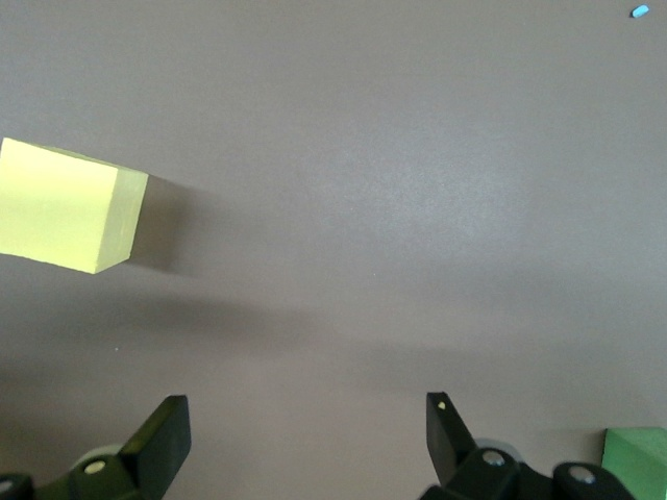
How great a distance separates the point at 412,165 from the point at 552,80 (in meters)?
0.136

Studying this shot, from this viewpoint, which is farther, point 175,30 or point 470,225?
point 470,225

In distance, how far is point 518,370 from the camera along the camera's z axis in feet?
1.150

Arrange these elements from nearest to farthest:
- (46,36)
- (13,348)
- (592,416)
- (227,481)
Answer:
(46,36) → (13,348) → (227,481) → (592,416)

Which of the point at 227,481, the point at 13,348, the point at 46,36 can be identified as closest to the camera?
the point at 46,36

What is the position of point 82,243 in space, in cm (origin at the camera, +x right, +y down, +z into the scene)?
(-14.7, -0.5, 23.2)

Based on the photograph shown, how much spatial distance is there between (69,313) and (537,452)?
408mm

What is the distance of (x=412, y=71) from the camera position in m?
0.304

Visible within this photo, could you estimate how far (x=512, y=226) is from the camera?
33.3cm

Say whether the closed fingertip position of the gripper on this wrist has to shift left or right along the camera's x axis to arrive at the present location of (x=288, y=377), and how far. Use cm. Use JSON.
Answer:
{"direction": "left", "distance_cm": 2.7}

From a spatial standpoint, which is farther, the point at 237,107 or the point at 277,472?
the point at 277,472

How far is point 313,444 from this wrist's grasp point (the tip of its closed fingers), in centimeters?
19.3

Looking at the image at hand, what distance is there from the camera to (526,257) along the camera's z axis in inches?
13.33

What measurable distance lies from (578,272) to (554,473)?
295 millimetres

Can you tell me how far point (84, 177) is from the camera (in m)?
0.227

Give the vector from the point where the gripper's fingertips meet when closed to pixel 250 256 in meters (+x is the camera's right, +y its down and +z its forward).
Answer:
(-0.053, -0.056, 0.139)

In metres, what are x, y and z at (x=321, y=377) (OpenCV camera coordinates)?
(-0.012, 0.101, 0.323)

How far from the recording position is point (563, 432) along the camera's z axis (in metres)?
0.366

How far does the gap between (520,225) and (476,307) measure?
0.254 feet

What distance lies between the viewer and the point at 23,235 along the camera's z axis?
0.744 ft

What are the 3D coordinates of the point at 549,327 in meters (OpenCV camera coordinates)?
(0.187, 0.066, 0.350)

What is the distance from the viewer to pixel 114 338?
0.295 meters

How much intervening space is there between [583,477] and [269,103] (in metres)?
0.275

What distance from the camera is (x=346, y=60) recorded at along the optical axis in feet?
0.969

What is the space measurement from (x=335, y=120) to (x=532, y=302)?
225 millimetres

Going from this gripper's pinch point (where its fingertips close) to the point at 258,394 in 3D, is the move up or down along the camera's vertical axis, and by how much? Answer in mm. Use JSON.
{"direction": "down", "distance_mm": 53}

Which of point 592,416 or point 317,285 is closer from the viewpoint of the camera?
point 317,285
